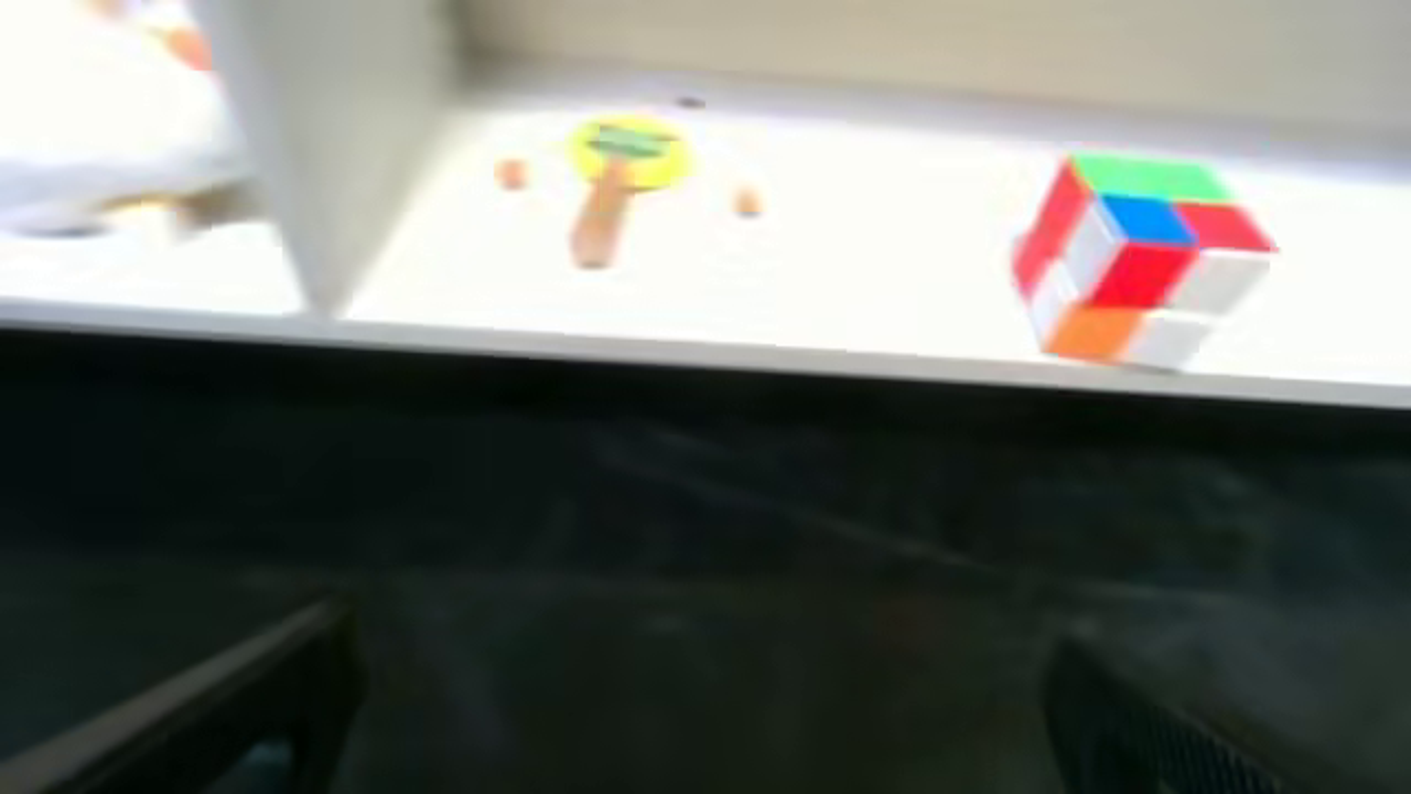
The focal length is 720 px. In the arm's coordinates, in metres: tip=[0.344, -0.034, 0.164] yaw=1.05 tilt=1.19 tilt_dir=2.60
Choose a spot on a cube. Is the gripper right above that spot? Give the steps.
Cube: at (1136, 252)
Going straight down, the gripper lands: below the image
Error right in the image ≈ 0.128 m
Error up in the image ≈ 0.135 m
Image right, in the arm's axes = (cos(yaw), sin(yaw)) = (cos(1.05), sin(1.05)) = (0.498, 0.867)
Image up, in the arm's axes = (-sin(yaw), cos(yaw)) = (-0.867, 0.498)
Move = error right × image right + error up × image up = 0.128 × (0.498, 0.867) + 0.135 × (-0.867, 0.498) = (-0.053, 0.178) m
New position = tip + move = (0.344, -0.034) + (-0.053, 0.178) = (0.291, 0.144) m
Distance to move = √((-0.053)² + 0.178²) = 0.186 m
Lined up (within 0.02 m)? 0.186 ≥ 0.02, so no
